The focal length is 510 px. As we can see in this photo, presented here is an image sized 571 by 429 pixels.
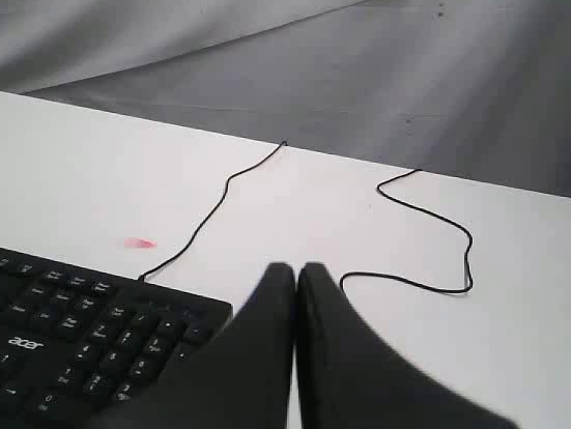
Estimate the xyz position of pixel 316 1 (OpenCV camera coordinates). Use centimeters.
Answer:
(6.6, -45.4, 106.8)

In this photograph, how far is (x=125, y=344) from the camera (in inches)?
13.33

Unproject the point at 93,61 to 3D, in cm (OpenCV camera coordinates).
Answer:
(-44.1, -35.2, 116.8)

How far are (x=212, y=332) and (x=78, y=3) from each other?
3.260 ft

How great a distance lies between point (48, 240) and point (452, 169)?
0.97 metres

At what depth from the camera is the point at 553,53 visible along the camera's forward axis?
3.501 ft

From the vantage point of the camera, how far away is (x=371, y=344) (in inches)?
3.19

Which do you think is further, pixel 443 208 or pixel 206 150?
pixel 206 150

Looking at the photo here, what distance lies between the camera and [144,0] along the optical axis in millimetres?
1093

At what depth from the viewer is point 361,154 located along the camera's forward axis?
1220 mm

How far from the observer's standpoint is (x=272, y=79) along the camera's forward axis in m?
1.16

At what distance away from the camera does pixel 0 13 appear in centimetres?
110.8

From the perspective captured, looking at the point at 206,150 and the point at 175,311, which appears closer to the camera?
the point at 175,311

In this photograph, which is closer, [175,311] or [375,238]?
[175,311]

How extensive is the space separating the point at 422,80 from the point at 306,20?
0.949ft

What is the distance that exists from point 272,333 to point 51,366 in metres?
0.28

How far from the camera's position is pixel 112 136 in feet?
2.19

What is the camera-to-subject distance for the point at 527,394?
37.4 centimetres

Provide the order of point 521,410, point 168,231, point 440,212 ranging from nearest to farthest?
point 521,410 → point 168,231 → point 440,212

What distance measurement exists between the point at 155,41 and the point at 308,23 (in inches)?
13.62

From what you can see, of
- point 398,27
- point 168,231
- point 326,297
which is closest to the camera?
point 326,297

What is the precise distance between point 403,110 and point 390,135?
0.07 metres

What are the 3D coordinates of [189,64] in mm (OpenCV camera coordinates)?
(-222, -345, 1161)
